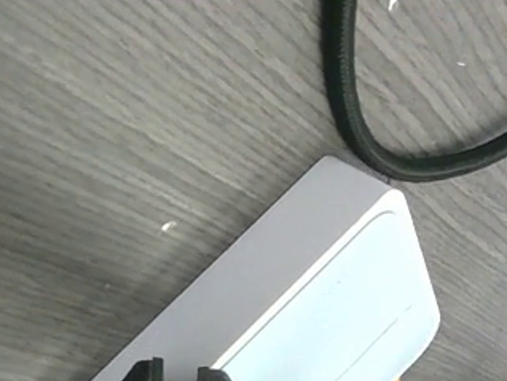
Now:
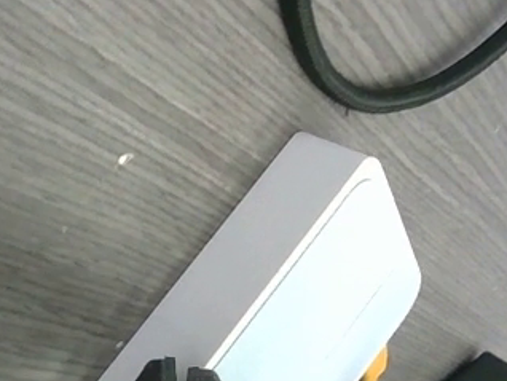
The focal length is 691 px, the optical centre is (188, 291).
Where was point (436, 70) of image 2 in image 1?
[487, 138]
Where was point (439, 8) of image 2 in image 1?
[493, 81]
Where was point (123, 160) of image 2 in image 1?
[166, 227]
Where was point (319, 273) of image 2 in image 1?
[345, 336]
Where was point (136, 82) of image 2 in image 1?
[182, 160]
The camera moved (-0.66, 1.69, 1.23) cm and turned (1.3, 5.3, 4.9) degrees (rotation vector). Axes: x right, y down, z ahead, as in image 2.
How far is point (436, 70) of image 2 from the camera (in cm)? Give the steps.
In image 1: (487, 138)
Lens distortion: small
With the camera's turn undone = (487, 138) rotated by (-1.3, -5.3, -4.9) degrees = (400, 138)
Disparity in y = 138 - 70 = 68 px
Pixels from centre = 138 - 291 = -153 px
Depth = (focal length × move down - pixels from centre × move ahead) / disparity = (691 × 1.69 - (-153) × 1.23) / 68 = (1167.79 - (-188.19)) / 68 = 1355.98 / 68 = 19.9 cm
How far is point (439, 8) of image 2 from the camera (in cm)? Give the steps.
In image 1: (493, 81)
Lens distortion: small
With the camera's turn undone = (493, 81) rotated by (-1.3, -5.3, -4.9) degrees = (400, 83)
Disparity in y = 83 - 8 = 75 px
Pixels from centre = 83 - 291 = -208 px
Depth = (focal length × move down - pixels from centre × move ahead) / disparity = (691 × 1.69 - (-208) × 1.23) / 75 = (1167.79 - (-255.84)) / 75 = 1423.63 / 75 = 19.0 cm
